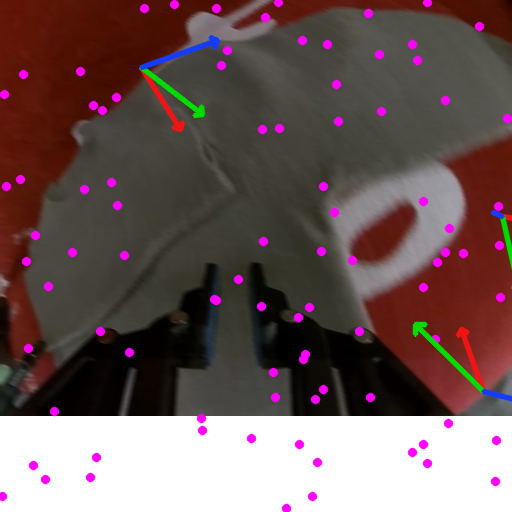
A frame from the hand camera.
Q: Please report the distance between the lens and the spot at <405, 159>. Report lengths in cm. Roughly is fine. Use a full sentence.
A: As far as I can tell, the spot at <405, 159> is 12 cm from the camera.
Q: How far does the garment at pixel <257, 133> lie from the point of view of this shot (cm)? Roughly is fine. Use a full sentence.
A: In this image, the depth of the garment at pixel <257, 133> is roughly 16 cm.
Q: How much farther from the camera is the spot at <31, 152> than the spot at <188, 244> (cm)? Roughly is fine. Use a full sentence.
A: The range offset of the spot at <31, 152> beyond the spot at <188, 244> is 4 cm.
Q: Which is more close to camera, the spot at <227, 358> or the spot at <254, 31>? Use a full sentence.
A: Between the spot at <227, 358> and the spot at <254, 31>, the one closer to the camera is the spot at <227, 358>.
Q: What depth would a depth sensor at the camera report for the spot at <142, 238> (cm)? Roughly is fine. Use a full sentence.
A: From the lens, the spot at <142, 238> is about 18 cm away.
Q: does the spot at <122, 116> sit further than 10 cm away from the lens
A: Yes.
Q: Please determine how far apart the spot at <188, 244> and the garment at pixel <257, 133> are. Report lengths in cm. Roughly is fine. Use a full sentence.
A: The vector from the spot at <188, 244> to the garment at pixel <257, 133> has a length of 9 cm.
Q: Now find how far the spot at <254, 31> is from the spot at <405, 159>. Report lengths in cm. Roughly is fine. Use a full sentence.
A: The estimated distance from the spot at <254, 31> to the spot at <405, 159> is 17 cm.
